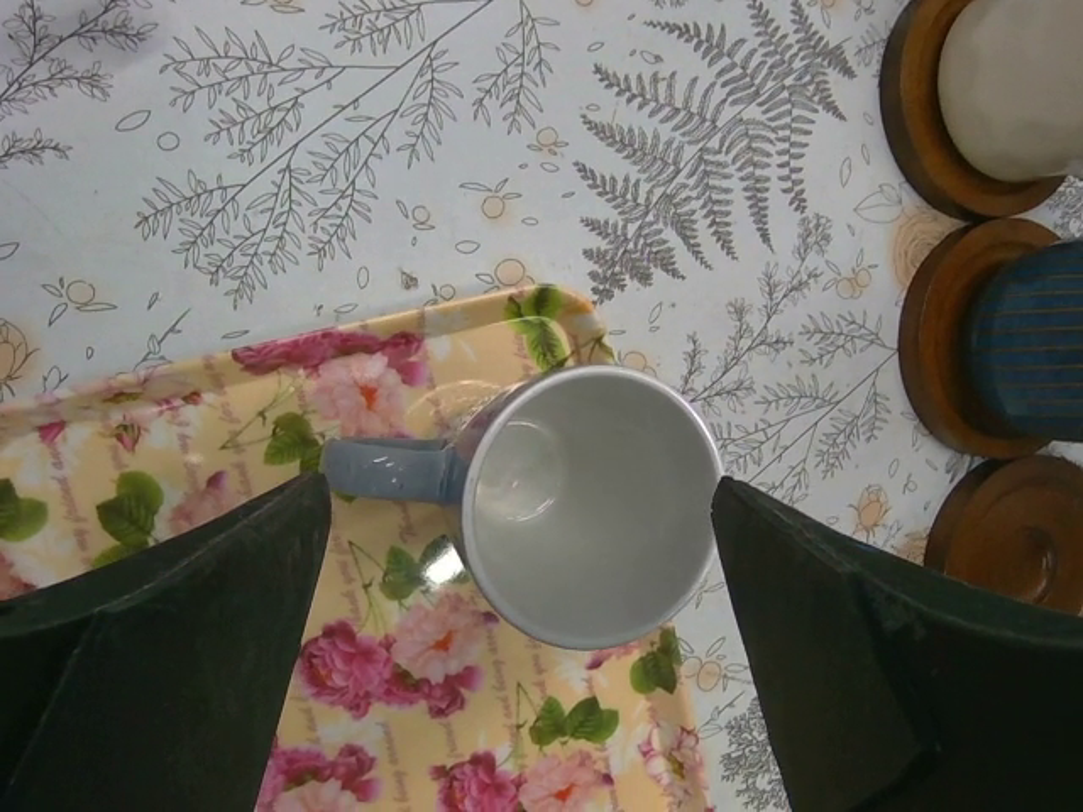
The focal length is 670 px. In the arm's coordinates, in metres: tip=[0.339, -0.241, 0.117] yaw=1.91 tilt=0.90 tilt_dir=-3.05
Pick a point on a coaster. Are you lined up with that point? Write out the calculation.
Coaster: at (953, 186)
Going straight down, the gripper lands at: (447, 458)
Gap right in the image ≈ 0.218 m
Gap up in the image ≈ 0.115 m
Image right, in the arm's axes = (cos(yaw), sin(yaw)) = (cos(1.91), sin(1.91)) = (-0.333, 0.943)
Image up, in the arm's axes = (-sin(yaw), cos(yaw)) = (-0.943, -0.333)
Move = gap right × image right + gap up × image up = 0.218 × (-0.333, 0.943) + 0.115 × (-0.943, -0.333) = (-0.181, 0.167) m
Target = tip + move = (0.339, -0.241) + (-0.181, 0.167) = (0.158, -0.074) m
Length of the move = √((-0.181)² + 0.167²) = 0.246 m
Lined up (within 0.02 m)? 0.246 ≥ 0.02, so no
